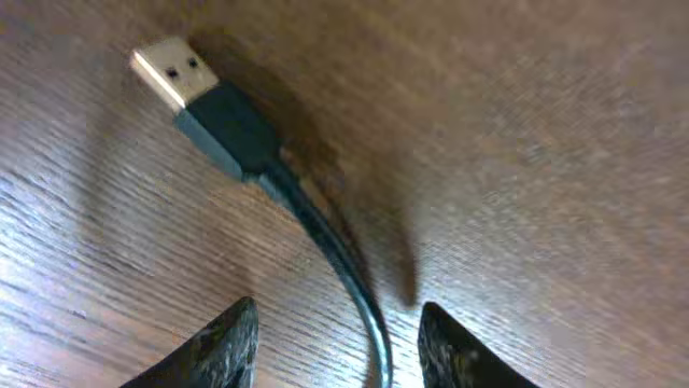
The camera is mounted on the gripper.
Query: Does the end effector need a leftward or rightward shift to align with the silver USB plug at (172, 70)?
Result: left
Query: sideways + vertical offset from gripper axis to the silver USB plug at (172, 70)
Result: left: 3.6 cm and up: 6.3 cm
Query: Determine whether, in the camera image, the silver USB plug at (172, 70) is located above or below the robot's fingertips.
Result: above
